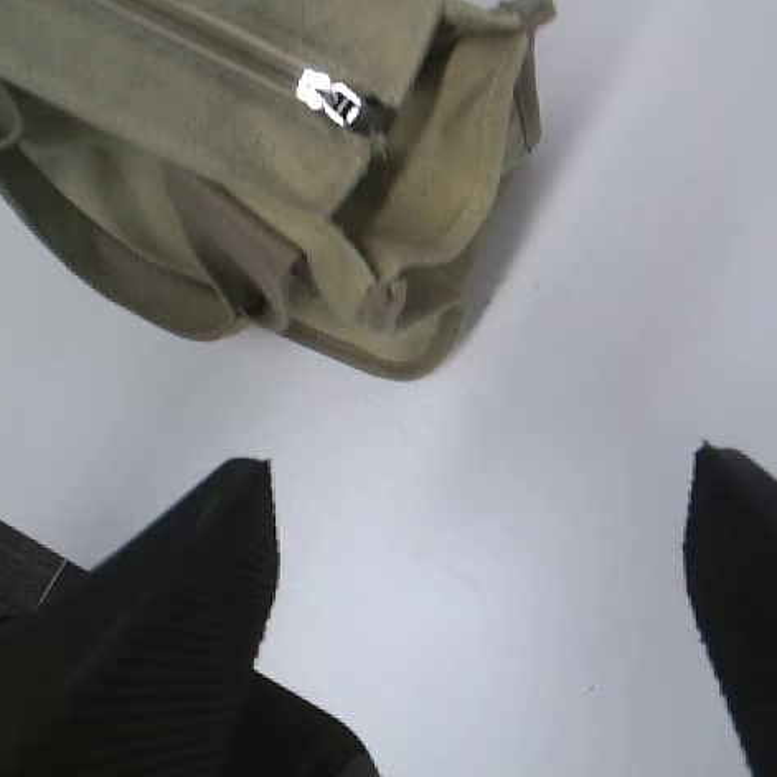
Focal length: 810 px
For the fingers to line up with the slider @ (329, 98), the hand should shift 41 mm left.
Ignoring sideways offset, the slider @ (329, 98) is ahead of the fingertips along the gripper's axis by 143 mm.
